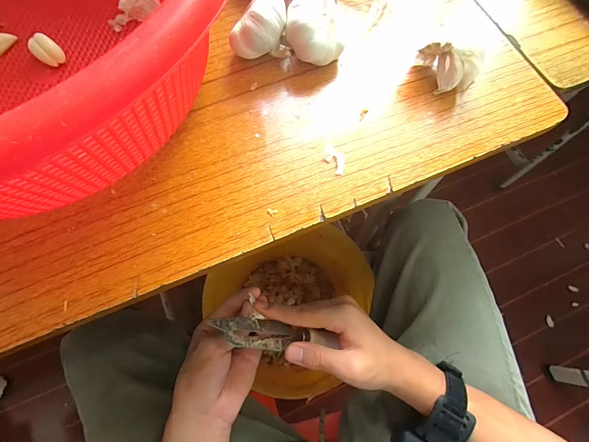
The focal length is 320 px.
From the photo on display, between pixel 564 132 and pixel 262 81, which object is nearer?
pixel 262 81

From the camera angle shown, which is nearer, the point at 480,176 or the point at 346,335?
the point at 346,335

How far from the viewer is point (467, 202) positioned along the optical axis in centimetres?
122.8

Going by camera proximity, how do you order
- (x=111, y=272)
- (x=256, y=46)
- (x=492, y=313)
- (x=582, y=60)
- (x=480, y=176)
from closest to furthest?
(x=111, y=272), (x=256, y=46), (x=582, y=60), (x=492, y=313), (x=480, y=176)

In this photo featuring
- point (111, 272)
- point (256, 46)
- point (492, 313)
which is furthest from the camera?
point (492, 313)

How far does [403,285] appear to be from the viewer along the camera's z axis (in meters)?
0.434

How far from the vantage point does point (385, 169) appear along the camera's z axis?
0.253m

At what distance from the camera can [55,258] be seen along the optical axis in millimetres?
221

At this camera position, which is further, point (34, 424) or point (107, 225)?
point (34, 424)

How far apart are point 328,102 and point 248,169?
92mm

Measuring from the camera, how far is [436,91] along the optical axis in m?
0.276

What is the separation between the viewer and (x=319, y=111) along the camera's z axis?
27.0 centimetres

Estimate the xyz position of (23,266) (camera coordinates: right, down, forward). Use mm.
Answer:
(-187, 31, 218)

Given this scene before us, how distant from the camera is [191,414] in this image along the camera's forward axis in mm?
299

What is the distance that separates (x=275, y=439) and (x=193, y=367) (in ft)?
0.552

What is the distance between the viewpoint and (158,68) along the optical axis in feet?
0.433

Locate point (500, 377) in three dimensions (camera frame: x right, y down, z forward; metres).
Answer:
(0.228, 0.173, 0.362)

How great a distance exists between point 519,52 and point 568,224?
0.997 m

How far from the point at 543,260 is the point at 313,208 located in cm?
115.3

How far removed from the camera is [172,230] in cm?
23.1

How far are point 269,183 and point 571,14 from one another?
1.174 feet

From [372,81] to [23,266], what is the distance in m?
0.306

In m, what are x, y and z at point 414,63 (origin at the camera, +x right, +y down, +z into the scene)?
(0.109, -0.144, 0.289)
